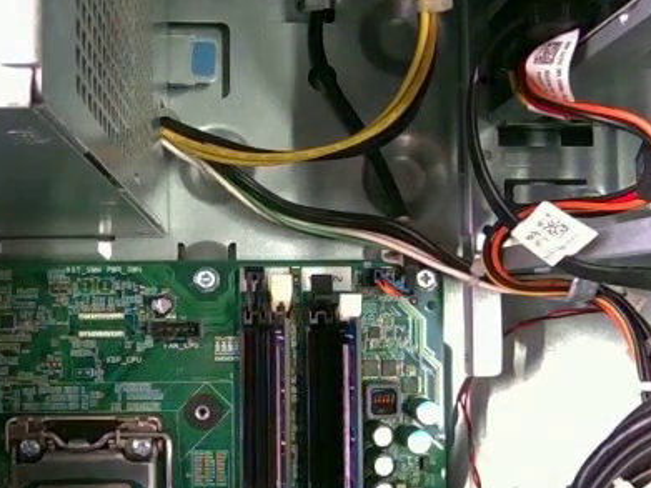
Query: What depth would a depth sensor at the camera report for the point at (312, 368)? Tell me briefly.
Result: 21.0 cm, roughly.
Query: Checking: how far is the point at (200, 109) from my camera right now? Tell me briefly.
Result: 23.2 cm, roughly.
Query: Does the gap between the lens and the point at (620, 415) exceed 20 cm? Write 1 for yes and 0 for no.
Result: 1
